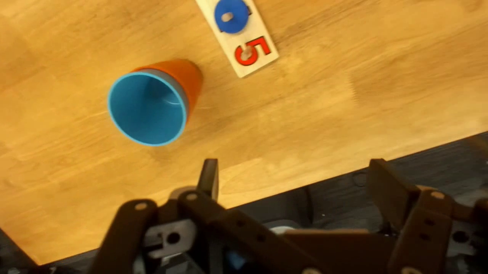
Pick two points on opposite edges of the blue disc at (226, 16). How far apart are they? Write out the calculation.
Physical size: about 3.7 cm
Edge pixels: (214, 16), (248, 16)
Size in the image = 248 - 214 = 34 px
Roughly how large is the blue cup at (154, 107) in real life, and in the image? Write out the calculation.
Physical size: about 7.5 cm
Edge pixels: (108, 107), (188, 107)
Size in the image = 188 - 108 = 80 px
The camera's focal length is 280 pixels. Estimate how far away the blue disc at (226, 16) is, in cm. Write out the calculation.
Depth = focal length * physical size / size in the image = 280 * 3.7 / 34 = 30.5 cm
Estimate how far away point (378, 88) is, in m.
0.342
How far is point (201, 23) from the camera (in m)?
0.327
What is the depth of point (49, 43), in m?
0.356
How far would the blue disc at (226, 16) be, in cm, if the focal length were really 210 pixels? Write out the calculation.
Depth = focal length * physical size / size in the image = 210 * 3.7 / 34 = 22.9 cm
